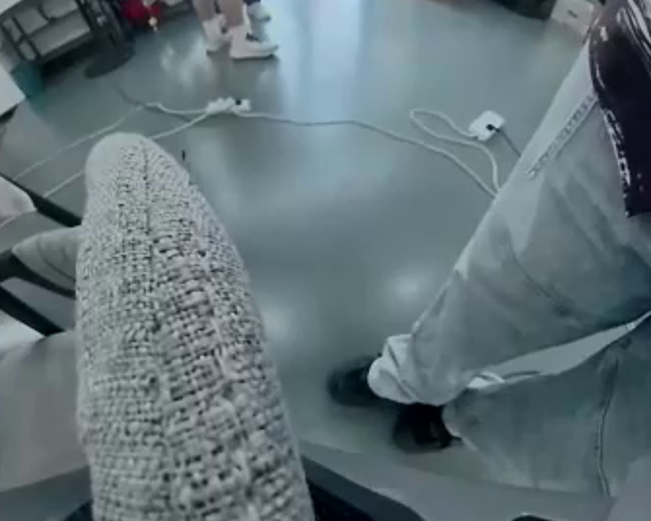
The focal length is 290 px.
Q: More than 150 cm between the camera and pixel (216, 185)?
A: no
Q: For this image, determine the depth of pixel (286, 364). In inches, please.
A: 31.9 in
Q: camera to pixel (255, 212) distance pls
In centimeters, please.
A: 105.5 cm
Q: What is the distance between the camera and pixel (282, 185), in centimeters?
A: 112.5 cm
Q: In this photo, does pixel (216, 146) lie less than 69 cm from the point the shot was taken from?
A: no
